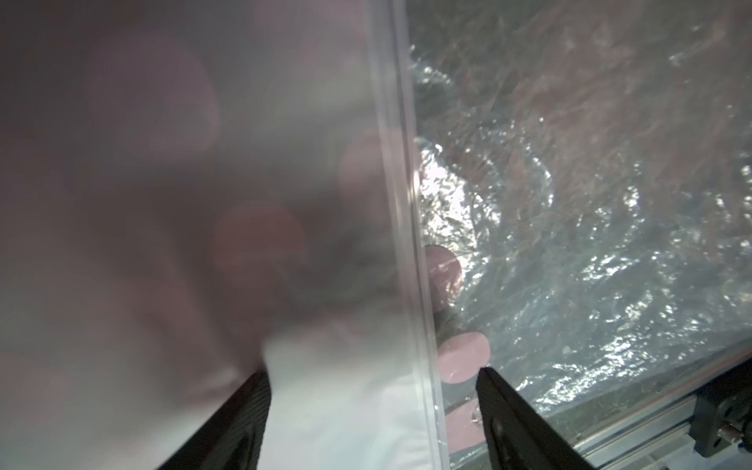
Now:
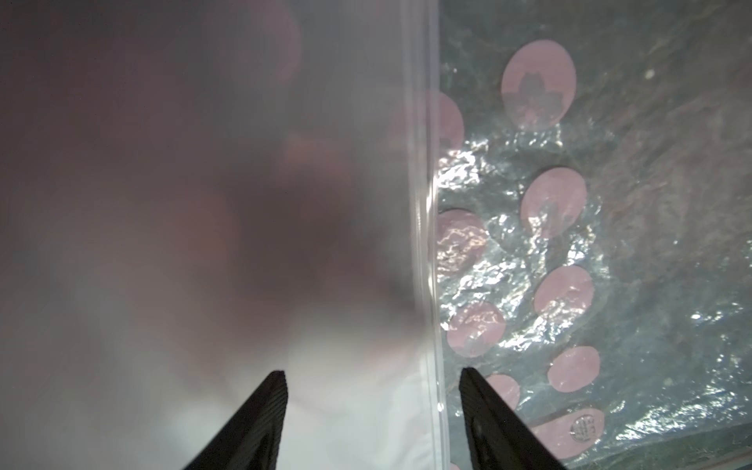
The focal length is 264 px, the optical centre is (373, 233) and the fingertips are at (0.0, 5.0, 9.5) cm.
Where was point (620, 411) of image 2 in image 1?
[525, 388]
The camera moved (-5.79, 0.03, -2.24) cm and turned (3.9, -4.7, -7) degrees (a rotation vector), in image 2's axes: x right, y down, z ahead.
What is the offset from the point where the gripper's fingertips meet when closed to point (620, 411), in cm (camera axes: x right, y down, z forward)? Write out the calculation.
In image 1: (525, 388)
Lens distortion: small
Corrected for the turn = (525, 388) rotated by (-3.9, 4.7, 7) degrees = (540, 443)
Shift in x = 540 - 620 = -80 px
Pixels from centre = 540 - 373 = 167 px
Depth = (focal length * move right - pixels from centre * move ahead) / shift = (264 * (-5.79) - 167 * (-2.24)) / (-80) = (-1528.56 - (-374.08)) / (-80) = -1154.48 / (-80) = 14.4 cm
Right of the camera ≈ 13.5 cm
Down from the camera ≈ 9.1 cm
Offset = (right, down, depth) - fingertips = (13.5, 9.1, 14.4) - (0.0, 5.0, 9.5) = (13.5, 4.1, 4.9) cm
Is that point where the fingertips would close? no
